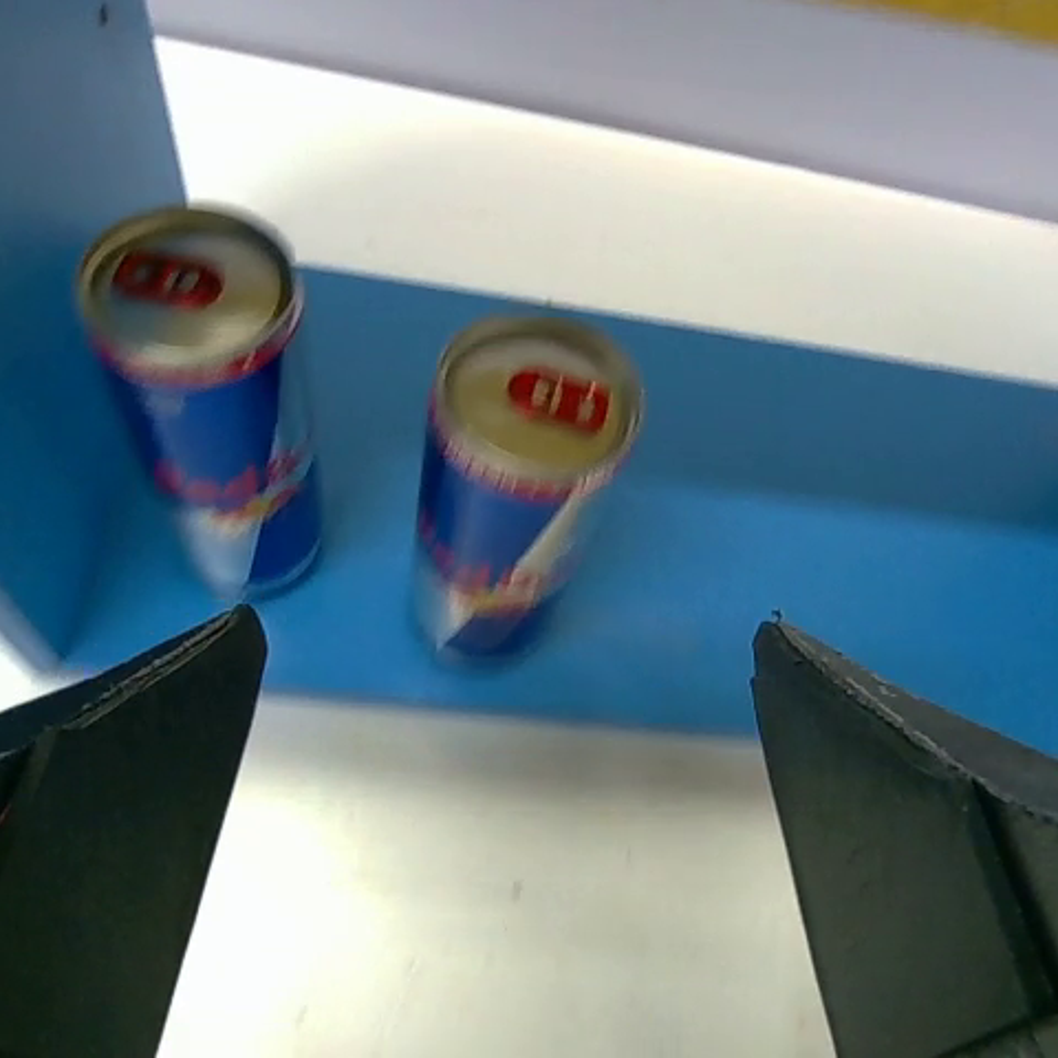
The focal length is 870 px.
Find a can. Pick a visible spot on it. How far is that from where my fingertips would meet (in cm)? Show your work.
Where the fingertips would meet: pixel (504, 637), depth: about 14.9 cm
Can: pixel (192, 298), depth: about 20.3 cm
Ahead = object depth - fingertip depth = 20.3 - 14.9 = 5.4 cm
Right of the fingertips: about -7.6 cm
Down from the fingertips: about -7.4 cm
Straight-line distance = sqrt(ahead^2 + right^2 + down^2) = sqrt(5.4^2 + (-7.6)^2 + (-7.4)^2) = 11.9 cm
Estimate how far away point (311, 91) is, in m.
0.466
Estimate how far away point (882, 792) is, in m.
0.094
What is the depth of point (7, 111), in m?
0.208
